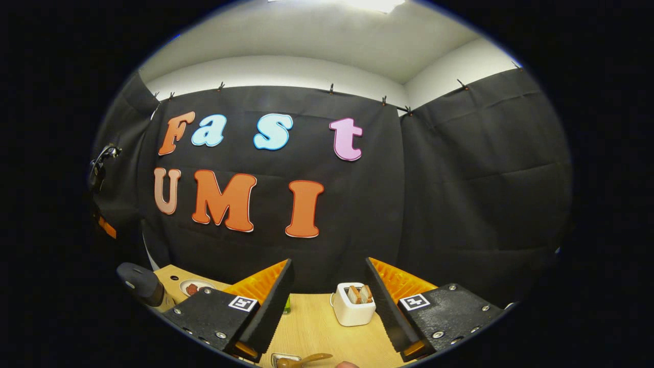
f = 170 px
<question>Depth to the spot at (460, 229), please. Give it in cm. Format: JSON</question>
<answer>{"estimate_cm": 52.7}</answer>
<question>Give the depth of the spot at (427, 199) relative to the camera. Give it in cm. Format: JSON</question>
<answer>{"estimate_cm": 76.3}</answer>
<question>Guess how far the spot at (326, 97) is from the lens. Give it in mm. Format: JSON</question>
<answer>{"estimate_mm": 912}</answer>
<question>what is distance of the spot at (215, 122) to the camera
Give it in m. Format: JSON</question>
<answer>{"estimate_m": 0.713}</answer>
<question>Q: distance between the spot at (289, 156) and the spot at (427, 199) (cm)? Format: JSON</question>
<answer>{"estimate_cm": 76.8}</answer>
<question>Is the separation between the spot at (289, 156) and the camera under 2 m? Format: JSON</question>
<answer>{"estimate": true}</answer>
